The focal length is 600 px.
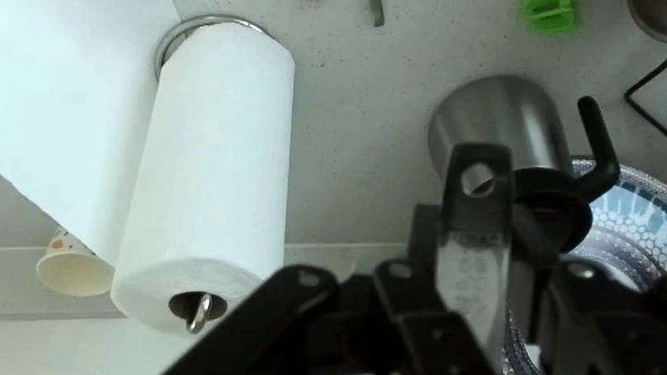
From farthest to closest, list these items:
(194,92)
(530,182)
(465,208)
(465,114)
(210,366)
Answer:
(465,114)
(530,182)
(194,92)
(465,208)
(210,366)

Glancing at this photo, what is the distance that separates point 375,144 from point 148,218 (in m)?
0.36

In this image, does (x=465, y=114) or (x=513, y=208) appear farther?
(x=465, y=114)

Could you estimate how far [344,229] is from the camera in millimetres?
870

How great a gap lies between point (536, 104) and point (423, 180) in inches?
7.76

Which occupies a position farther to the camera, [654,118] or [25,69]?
[654,118]

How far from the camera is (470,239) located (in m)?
0.15

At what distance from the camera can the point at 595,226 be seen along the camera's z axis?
784mm

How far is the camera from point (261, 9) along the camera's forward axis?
59.6 centimetres

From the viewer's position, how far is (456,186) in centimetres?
15.5

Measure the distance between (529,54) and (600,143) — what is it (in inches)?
5.05

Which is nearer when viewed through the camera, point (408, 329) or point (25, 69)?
point (408, 329)

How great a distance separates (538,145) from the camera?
61.7 cm

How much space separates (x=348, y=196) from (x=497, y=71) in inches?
10.34

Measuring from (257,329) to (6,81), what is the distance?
0.45 metres

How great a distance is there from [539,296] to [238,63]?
1.537 feet

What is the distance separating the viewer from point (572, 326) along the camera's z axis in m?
0.12

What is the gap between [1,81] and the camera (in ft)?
1.55

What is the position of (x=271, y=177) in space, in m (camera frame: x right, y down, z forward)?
(-0.052, -0.009, 0.512)

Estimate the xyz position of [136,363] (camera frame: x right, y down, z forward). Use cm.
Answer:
(-24.7, 22.2, 77.3)

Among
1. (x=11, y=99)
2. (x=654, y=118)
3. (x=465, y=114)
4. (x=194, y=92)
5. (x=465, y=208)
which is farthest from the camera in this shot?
(x=654, y=118)

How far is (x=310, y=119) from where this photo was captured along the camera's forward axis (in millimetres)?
709

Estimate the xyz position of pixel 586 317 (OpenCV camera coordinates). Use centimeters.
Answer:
(4.7, 2.4, 11.1)
